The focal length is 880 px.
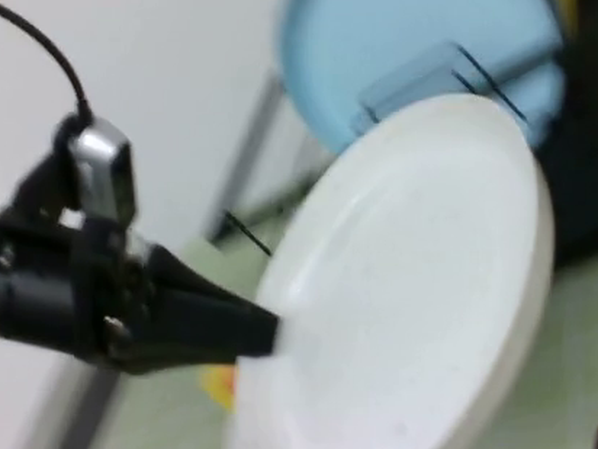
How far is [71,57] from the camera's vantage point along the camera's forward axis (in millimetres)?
889

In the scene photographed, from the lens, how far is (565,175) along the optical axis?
0.514 metres

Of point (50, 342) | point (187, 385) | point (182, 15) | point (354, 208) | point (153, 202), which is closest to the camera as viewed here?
point (50, 342)

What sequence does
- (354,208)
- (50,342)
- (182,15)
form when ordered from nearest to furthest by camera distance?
1. (50,342)
2. (354,208)
3. (182,15)

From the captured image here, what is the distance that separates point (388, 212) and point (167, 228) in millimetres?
596

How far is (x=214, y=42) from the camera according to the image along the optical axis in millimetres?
833

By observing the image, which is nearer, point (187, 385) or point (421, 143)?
point (421, 143)

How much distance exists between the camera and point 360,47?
596mm

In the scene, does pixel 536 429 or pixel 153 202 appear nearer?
pixel 536 429

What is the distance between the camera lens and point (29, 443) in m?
0.878

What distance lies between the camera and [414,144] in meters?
0.452

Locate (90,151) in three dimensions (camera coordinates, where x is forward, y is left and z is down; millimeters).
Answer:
(395, 93, -32)

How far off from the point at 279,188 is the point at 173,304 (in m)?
0.391

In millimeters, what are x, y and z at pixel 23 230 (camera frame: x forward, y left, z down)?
(390, 121, 3)

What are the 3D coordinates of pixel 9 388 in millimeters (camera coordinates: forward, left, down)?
(959, 315, 179)

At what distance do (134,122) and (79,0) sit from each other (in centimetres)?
14.0

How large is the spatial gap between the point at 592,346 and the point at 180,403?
13.65 inches

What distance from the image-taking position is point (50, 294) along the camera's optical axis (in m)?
0.386

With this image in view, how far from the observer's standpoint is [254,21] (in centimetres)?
80.5

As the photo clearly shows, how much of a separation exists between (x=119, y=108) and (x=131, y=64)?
0.060m

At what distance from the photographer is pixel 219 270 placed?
2.552 feet

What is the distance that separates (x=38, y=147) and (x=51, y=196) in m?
0.611

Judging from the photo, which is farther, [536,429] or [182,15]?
[182,15]
